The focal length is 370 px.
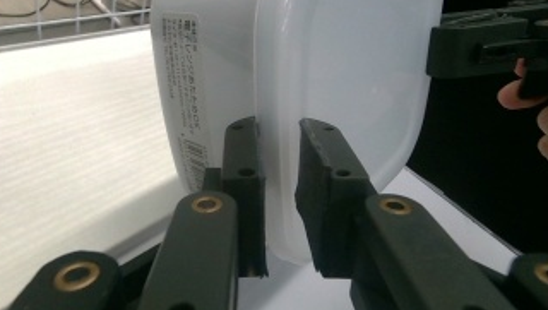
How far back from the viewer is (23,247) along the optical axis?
0.142m

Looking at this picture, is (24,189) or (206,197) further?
(24,189)

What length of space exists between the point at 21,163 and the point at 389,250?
6.78 inches

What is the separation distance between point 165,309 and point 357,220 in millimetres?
46

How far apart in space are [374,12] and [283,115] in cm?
7.6

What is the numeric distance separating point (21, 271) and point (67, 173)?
0.051 metres

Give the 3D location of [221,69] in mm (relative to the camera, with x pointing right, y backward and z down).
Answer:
(-19, -136, -31)

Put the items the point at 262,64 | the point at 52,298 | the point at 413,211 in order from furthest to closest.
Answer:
the point at 262,64 → the point at 413,211 → the point at 52,298

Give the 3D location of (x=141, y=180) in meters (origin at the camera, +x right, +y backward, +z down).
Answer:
(-0.067, -0.184, 0.013)

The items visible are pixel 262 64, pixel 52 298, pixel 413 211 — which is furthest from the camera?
pixel 262 64

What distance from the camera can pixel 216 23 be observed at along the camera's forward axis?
0.130 meters

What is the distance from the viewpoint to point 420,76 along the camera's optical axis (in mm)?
199

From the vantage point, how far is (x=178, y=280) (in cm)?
5.6

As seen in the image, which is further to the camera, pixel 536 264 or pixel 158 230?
pixel 158 230

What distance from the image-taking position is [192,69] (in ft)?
0.483

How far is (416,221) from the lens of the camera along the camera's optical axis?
7.3 cm

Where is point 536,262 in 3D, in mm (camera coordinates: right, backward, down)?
(44, -65, 18)

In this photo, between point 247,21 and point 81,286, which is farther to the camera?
point 247,21

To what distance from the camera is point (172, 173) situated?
0.194m

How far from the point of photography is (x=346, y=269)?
3.57 inches

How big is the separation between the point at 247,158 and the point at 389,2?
4.47 inches

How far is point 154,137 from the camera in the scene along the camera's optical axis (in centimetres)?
20.8

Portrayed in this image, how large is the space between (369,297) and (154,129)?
0.552 ft
